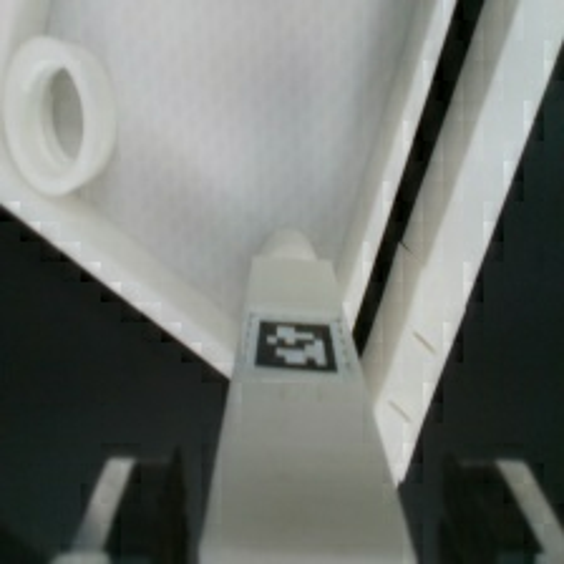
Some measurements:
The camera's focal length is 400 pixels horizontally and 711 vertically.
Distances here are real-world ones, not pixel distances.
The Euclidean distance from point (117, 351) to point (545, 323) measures 215 millimeters.
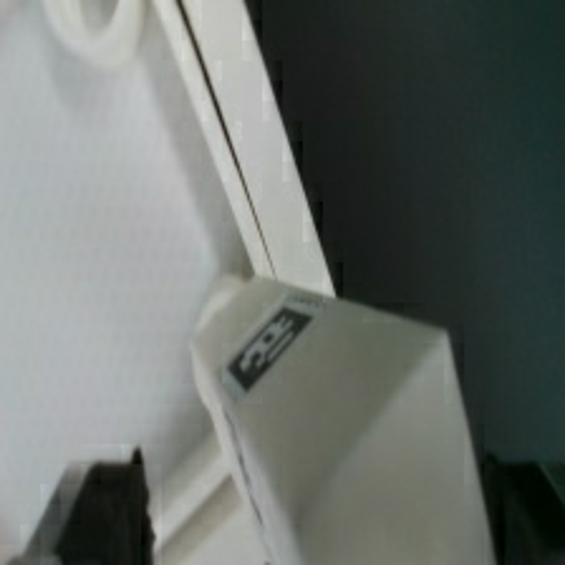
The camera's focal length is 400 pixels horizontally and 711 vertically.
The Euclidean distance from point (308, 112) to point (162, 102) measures 68 millimeters.
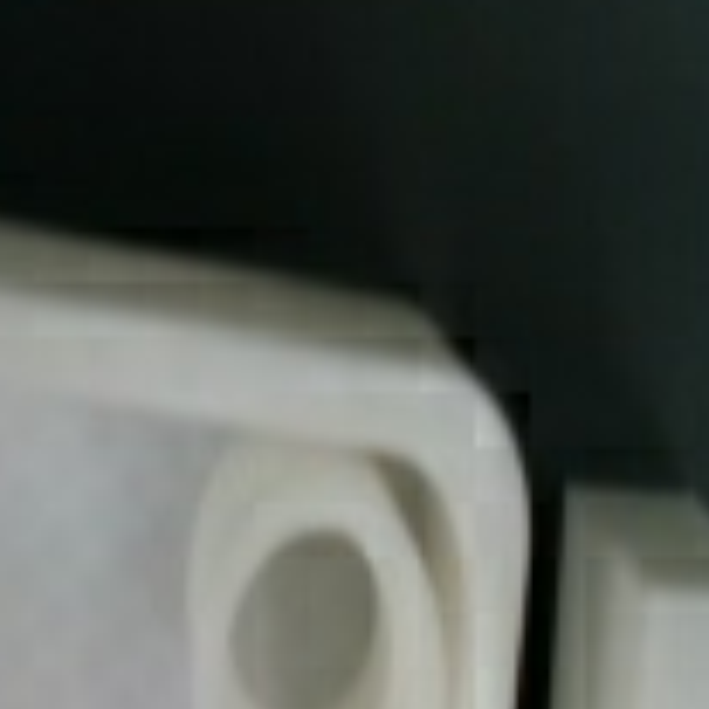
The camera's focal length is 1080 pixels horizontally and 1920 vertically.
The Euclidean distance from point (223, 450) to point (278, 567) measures 13 millimeters.
